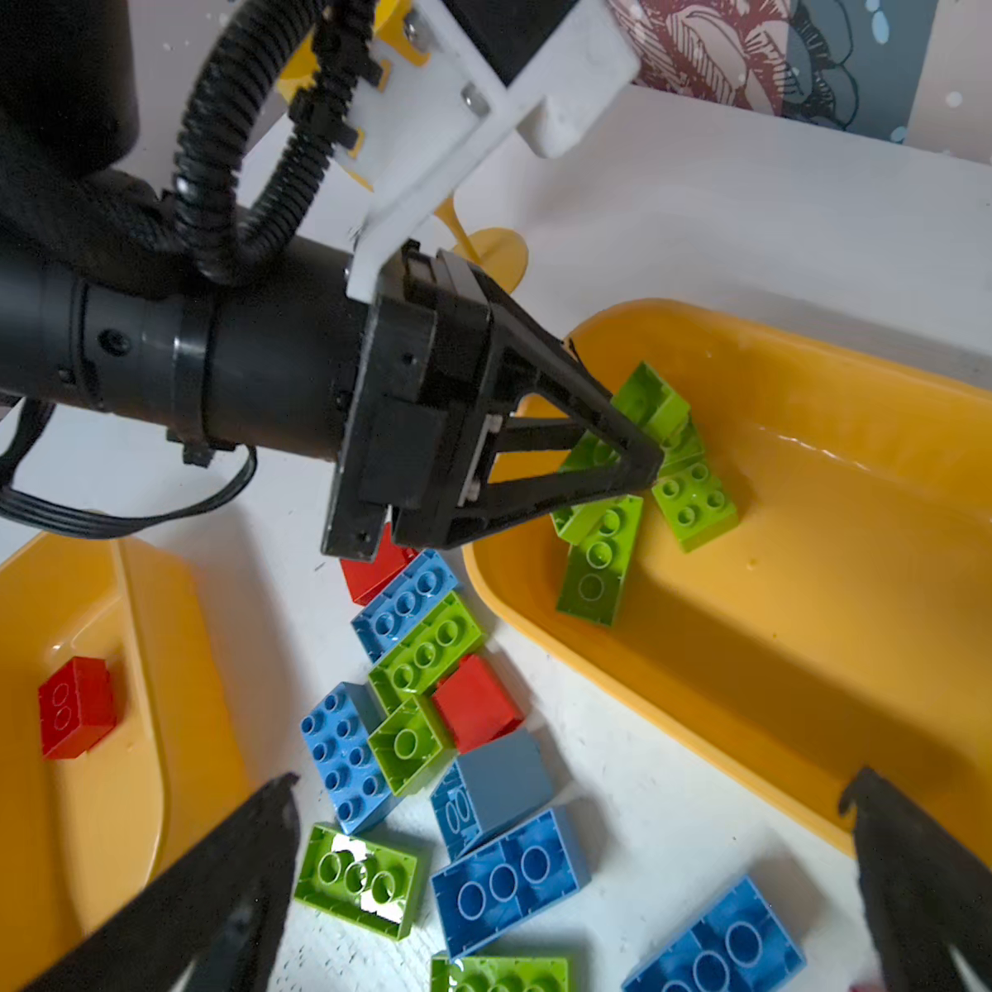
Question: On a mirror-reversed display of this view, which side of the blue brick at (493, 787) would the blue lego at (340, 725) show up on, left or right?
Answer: Right

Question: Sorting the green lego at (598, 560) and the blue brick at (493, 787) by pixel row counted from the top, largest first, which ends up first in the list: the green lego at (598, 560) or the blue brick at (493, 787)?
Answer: The blue brick

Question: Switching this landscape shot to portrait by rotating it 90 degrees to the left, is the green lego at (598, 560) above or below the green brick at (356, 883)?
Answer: Above

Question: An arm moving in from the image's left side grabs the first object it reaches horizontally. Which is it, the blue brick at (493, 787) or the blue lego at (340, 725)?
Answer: The blue lego

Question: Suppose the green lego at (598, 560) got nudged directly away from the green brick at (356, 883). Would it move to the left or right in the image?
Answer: Right

